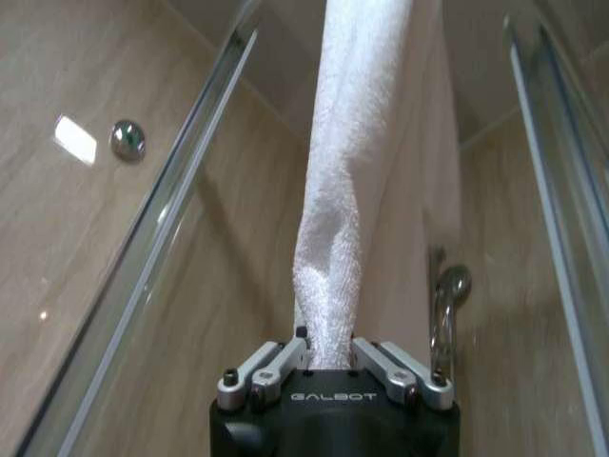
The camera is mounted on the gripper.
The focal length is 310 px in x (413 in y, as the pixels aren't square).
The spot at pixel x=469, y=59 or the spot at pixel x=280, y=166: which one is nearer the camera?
the spot at pixel x=469, y=59
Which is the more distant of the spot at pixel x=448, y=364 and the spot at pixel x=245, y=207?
the spot at pixel x=245, y=207
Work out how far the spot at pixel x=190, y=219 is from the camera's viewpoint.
992 mm
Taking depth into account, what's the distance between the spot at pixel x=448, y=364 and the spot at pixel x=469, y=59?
739 mm
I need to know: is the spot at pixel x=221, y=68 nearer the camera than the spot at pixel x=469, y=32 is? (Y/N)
Y
